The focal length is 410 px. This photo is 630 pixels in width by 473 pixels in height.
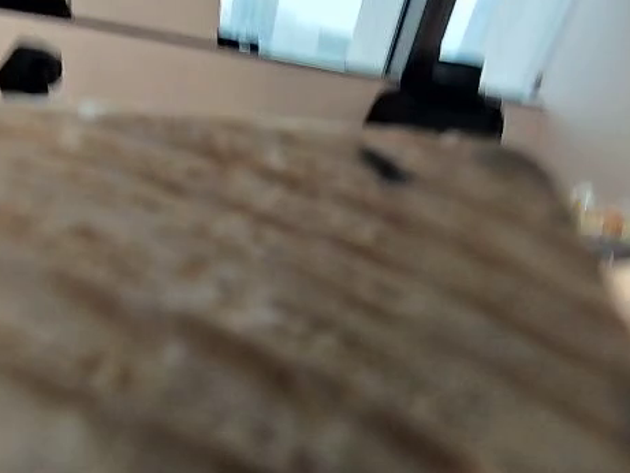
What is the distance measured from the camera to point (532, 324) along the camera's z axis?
0.07 m

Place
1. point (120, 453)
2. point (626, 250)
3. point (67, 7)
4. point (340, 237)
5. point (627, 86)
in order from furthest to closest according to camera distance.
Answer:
point (627, 86), point (67, 7), point (626, 250), point (340, 237), point (120, 453)

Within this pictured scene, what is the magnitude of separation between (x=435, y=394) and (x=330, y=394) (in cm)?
1.5

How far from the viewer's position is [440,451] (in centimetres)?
5.6

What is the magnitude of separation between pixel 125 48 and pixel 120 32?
4.7 cm

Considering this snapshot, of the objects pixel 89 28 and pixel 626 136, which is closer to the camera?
pixel 89 28

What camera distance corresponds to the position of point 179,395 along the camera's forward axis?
0.05 metres

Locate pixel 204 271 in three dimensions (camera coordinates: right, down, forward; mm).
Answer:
(-17, 6, 64)

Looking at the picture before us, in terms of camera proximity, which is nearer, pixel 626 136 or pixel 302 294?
pixel 302 294

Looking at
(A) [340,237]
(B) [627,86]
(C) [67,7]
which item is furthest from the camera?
(B) [627,86]

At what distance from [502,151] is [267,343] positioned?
6.4 cm

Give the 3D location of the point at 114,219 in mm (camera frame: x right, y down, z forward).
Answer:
(-32, -3, 65)

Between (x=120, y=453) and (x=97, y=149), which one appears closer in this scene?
(x=120, y=453)

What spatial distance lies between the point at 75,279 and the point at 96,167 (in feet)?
0.07

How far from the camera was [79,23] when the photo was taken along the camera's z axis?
48.14 inches

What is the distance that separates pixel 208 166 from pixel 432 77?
1.70 metres

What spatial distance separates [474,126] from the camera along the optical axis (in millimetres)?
1546

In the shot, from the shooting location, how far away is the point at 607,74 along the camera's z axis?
2.16m

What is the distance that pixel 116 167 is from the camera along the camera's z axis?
0.233ft

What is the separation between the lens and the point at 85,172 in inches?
2.73

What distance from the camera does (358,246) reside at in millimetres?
71

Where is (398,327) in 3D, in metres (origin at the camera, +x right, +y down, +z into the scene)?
(0.013, 0.014, 0.064)

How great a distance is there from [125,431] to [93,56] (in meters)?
1.49
